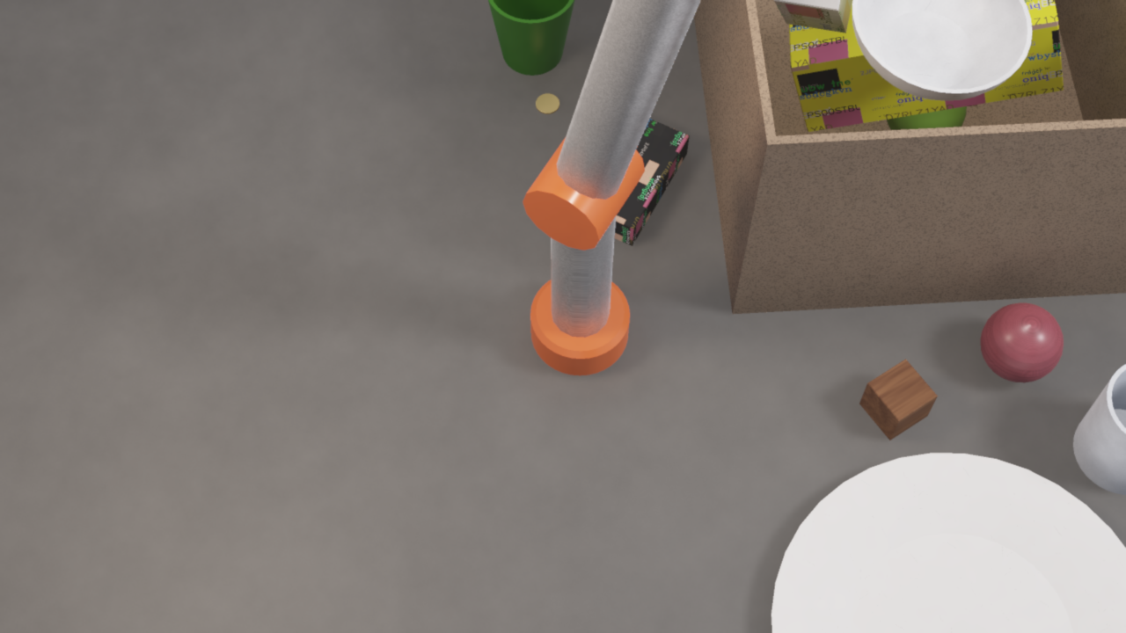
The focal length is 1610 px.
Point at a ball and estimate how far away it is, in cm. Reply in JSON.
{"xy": [1021, 342], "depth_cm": 111.1}
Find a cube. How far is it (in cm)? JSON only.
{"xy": [897, 399], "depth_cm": 111.0}
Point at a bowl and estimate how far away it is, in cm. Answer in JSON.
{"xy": [943, 43], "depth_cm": 111.3}
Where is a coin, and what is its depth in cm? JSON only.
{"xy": [547, 104], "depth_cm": 126.6}
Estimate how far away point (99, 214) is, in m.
1.22
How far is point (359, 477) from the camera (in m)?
1.12
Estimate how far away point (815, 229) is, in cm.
108.0
